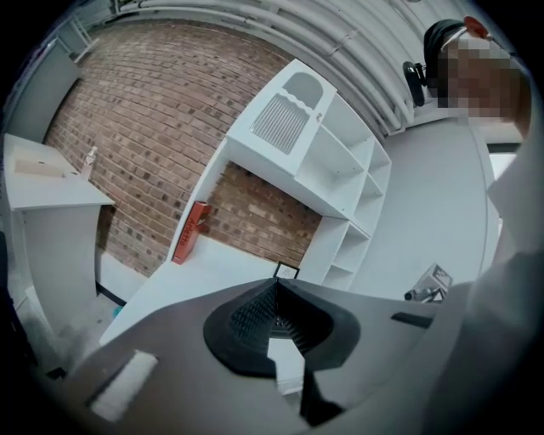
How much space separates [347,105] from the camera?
580mm

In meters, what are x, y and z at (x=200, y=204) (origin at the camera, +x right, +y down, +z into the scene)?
(-0.264, -0.040, 0.420)

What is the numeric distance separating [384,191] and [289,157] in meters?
0.813

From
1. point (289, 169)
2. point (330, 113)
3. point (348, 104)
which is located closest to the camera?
point (289, 169)

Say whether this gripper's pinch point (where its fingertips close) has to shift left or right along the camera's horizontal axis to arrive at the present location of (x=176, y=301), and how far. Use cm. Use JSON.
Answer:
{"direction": "left", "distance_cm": 26.8}

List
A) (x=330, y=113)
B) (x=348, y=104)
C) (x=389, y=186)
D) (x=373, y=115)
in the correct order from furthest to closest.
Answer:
(x=373, y=115) > (x=389, y=186) > (x=330, y=113) > (x=348, y=104)

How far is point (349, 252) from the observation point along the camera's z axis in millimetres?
832

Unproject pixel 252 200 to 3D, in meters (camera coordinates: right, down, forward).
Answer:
(-0.131, -0.090, 0.777)

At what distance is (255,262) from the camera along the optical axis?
2.410 feet

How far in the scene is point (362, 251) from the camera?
2.470 feet

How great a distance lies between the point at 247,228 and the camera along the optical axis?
0.785 meters

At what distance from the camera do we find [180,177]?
0.624 m

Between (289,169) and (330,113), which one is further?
(330,113)

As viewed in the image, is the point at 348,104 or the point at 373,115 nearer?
the point at 348,104

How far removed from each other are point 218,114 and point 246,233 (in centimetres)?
77.7

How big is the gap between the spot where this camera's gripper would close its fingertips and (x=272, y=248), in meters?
0.763

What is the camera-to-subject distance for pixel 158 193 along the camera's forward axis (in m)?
0.586

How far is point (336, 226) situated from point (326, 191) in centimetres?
27.2

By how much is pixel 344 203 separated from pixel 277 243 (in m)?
0.501

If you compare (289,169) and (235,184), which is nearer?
(289,169)

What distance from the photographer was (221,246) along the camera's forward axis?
662mm

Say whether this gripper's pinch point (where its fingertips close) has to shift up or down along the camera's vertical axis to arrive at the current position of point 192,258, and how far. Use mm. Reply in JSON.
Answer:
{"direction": "down", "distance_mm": 141}

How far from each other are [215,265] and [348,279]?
82.5cm

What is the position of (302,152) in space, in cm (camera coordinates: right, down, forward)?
(11.5, -26.0, 49.2)

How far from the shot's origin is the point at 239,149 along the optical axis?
0.472m

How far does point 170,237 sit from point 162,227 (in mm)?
75

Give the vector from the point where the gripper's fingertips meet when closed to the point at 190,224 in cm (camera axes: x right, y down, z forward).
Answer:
(-30.8, -2.0, 30.5)
